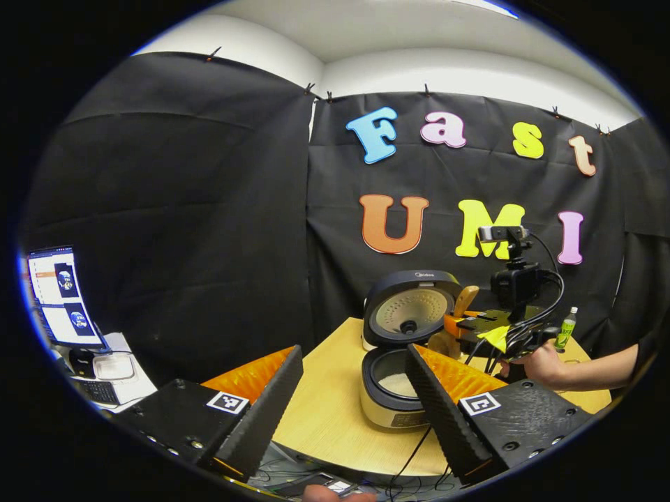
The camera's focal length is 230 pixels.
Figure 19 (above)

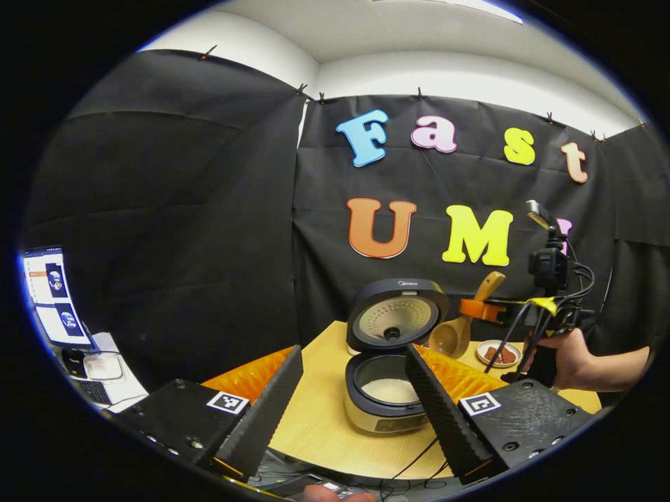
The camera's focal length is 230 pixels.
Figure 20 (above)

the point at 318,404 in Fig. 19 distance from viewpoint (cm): 41.2
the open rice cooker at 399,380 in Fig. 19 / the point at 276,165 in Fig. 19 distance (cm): 100.3
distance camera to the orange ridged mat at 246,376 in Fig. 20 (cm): 9.5
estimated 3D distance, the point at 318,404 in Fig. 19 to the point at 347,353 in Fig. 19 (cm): 25.6
